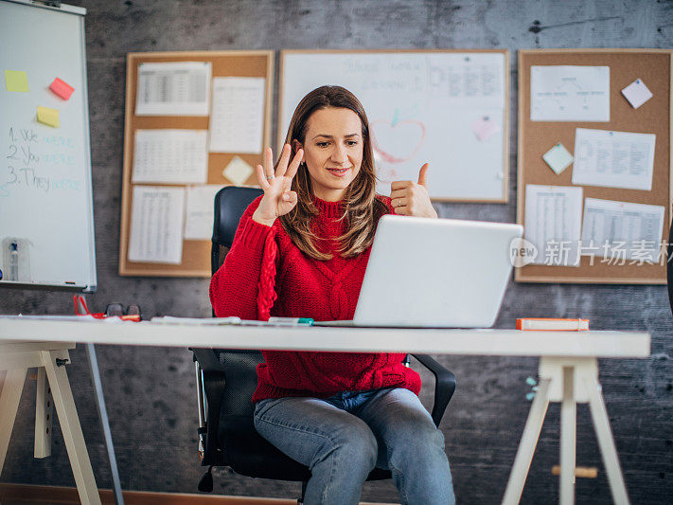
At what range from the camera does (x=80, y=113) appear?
2.06 meters

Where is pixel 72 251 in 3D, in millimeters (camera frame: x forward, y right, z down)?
(2014, -910, -3)

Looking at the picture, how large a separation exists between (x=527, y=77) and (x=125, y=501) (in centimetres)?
226

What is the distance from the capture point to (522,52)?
7.32ft

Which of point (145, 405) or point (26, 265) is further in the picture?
point (145, 405)

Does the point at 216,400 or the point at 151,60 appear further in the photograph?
the point at 151,60

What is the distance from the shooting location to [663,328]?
2.16 m

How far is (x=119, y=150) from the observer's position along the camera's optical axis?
2.38m

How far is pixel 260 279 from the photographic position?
124 cm

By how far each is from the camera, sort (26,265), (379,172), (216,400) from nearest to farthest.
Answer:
(216,400) → (26,265) → (379,172)

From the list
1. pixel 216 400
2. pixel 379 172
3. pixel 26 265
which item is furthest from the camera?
pixel 379 172

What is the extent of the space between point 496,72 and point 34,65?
1664 millimetres

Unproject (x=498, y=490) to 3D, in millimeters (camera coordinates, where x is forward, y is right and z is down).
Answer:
(2156, 600, 881)

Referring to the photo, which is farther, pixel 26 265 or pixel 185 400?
pixel 185 400

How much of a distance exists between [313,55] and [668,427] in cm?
194

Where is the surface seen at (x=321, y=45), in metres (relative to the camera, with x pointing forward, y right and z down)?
(2.31, -0.06, -0.82)

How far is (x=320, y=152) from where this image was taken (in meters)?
1.47

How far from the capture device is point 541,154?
7.30ft

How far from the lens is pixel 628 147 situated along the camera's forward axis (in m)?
2.21

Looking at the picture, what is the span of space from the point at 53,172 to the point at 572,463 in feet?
6.03

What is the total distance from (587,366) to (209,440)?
80 centimetres

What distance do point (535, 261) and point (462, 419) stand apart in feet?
2.15

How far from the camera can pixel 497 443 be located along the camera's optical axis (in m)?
2.17
